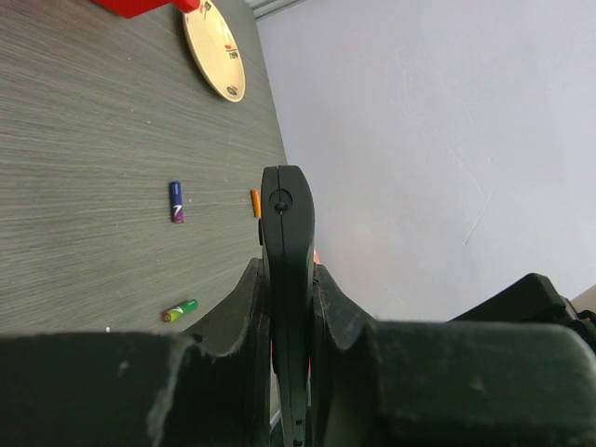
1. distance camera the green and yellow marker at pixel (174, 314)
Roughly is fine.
327 millimetres.
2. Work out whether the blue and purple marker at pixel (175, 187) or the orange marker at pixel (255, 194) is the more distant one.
The orange marker.
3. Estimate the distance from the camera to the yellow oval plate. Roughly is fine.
532 millimetres.
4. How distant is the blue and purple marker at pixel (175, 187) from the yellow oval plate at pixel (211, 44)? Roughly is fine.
277 millimetres.
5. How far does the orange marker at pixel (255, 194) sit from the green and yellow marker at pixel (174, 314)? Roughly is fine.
272 millimetres.
